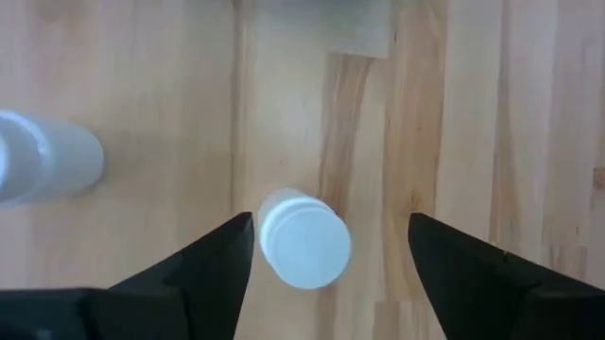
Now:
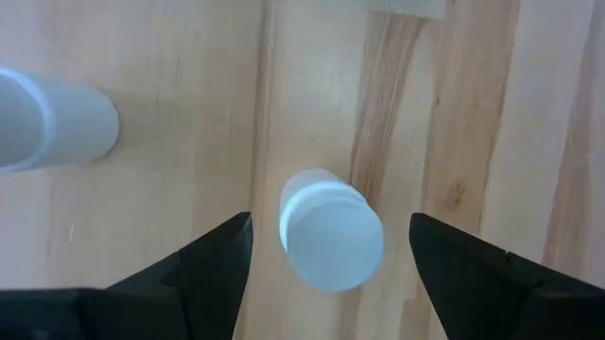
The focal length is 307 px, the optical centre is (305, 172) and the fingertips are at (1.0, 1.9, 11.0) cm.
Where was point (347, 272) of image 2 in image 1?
[321, 271]
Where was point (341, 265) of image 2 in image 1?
[316, 264]
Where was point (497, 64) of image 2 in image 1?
[434, 94]
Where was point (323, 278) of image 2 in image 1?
[301, 275]
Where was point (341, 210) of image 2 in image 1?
[314, 219]
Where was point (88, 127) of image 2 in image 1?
[79, 161]
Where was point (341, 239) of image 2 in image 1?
[315, 242]
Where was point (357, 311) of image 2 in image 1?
[334, 312]
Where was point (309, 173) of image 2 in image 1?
[283, 191]
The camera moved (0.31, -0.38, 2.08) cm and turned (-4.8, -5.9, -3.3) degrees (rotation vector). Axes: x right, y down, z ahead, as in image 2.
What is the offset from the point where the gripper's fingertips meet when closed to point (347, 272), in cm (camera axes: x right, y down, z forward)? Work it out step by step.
In image 1: (321, 271)
Lens distortion: small
With the camera's turn undone = (321, 271) rotated by (4.8, 5.9, 3.3) degrees = (347, 246)
Parallax in y = 246 - 272 = -26 px
Pixels from centre = 246 - 172 = 74 px
Depth = (focal length * move down - pixels from centre * move ahead) / parallax = (307 * (-0.38) - 74 * 2.08) / (-26) = (-116.66 - 153.92) / (-26) = -270.58 / (-26) = 10.4 cm
Right of the camera = (x - centre x) * depth / focal length = (347 - 305) * 10.4 / 307 = 1.4 cm
Down from the camera = (y - centre y) * depth / focal length = (272 - 172) * 10.4 / 307 = 3.4 cm
From the fingertips = (right, down, depth) - fingertips = (1.4, 3.4, 10.4) - (1.0, 1.9, 11.0) = (0.4, 1.5, -0.6) cm
Would the fingertips close on that exact spot? maybe
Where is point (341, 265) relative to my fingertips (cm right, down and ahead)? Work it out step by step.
In image 1: (316, 264)
Lens distortion: small
With the camera's turn undone = (316, 264) rotated by (4.8, 5.9, 3.3) degrees = (343, 239)
Parallax in y = 239 - 265 = -26 px
Pixels from centre = 239 - 172 = 67 px
Depth = (focal length * move down - pixels from centre * move ahead) / parallax = (307 * (-0.38) - 67 * 2.08) / (-26) = (-116.66 - 139.36) / (-26) = -256.02 / (-26) = 9.8 cm
Right of the camera = (x - centre x) * depth / focal length = (341 - 305) * 9.8 / 307 = 1.1 cm
Down from the camera = (y - centre y) * depth / focal length = (265 - 172) * 9.8 / 307 = 3.0 cm
From the fingertips = (right, down, depth) - fingertips = (1.1, 3.0, 9.8) - (1.0, 1.9, 11.0) = (0.1, 1.1, -1.2) cm
Would the fingertips close on that exact spot? yes
